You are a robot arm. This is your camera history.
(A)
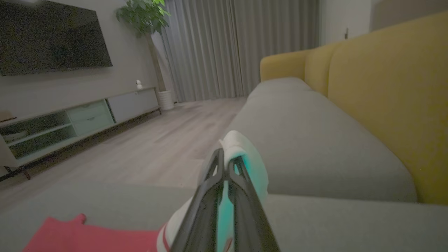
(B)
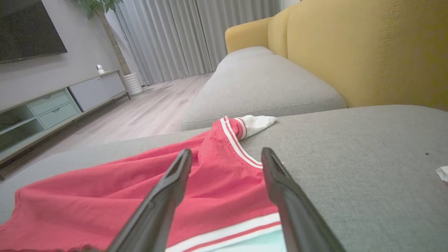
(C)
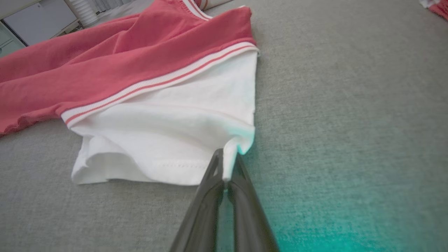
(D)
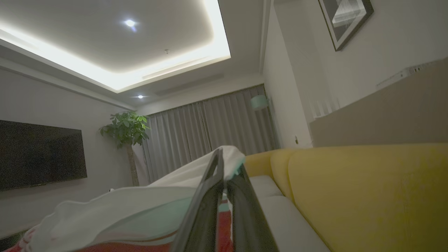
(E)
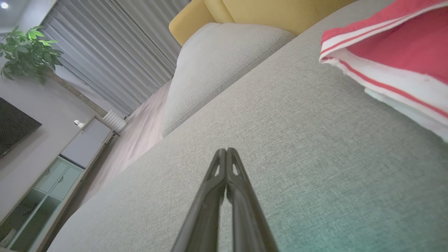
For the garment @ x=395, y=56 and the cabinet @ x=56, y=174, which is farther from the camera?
The cabinet.

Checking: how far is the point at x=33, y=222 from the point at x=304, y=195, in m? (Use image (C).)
0.17 meters.

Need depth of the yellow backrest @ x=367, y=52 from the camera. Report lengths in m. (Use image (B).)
0.44 meters.

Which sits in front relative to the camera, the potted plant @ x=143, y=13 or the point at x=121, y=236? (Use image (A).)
The point at x=121, y=236.

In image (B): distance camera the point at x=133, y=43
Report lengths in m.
3.29 meters.

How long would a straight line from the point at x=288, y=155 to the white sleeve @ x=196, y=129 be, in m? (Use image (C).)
0.05 meters.

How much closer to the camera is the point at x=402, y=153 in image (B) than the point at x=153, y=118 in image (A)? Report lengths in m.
2.58 meters.

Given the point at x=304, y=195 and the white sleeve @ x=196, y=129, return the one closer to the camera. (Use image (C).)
The point at x=304, y=195.

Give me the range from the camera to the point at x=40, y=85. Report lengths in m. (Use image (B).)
1.84 meters.

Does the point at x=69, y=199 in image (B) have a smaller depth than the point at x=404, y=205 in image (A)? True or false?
True.

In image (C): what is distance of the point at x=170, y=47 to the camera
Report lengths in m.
0.14 meters.

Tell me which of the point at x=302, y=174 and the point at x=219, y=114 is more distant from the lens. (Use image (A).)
The point at x=219, y=114.

